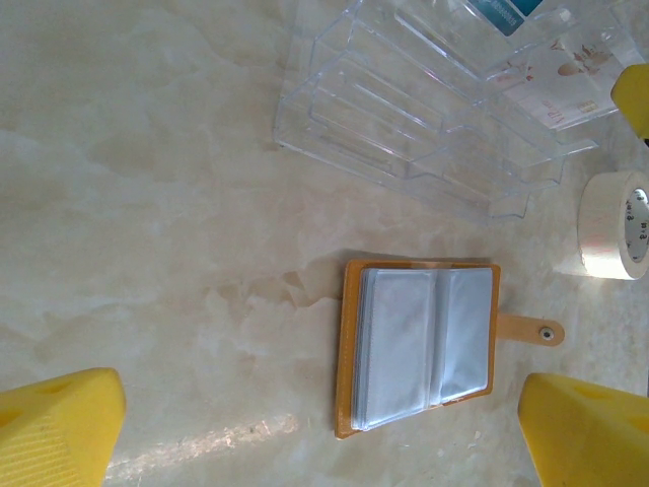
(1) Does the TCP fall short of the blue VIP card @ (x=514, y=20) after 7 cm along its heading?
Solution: Yep.
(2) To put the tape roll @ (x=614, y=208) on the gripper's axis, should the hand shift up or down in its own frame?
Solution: Down.
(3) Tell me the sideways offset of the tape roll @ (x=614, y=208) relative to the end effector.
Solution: Right 29.3 cm.
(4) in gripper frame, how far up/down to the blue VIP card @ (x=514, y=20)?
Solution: Up 8.7 cm.
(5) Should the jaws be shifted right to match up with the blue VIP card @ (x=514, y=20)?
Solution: Yep.
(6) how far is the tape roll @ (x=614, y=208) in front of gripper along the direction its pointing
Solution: 30.4 cm.
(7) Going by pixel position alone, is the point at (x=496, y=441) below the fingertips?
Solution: Yep.
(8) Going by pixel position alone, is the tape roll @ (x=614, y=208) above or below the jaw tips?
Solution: Above.
